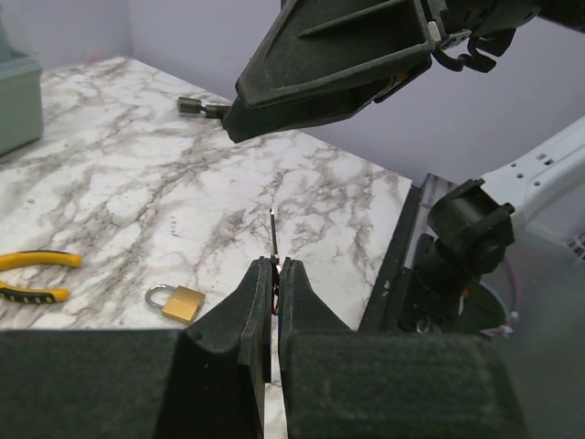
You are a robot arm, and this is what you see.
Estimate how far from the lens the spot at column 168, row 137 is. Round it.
Its depth is about 61 centimetres.

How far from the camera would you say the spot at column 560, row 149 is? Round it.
Somewhere near 38 centimetres.

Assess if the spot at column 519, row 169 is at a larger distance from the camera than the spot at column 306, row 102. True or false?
true

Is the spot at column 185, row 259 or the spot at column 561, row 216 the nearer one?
The spot at column 185, row 259 is the nearer one.

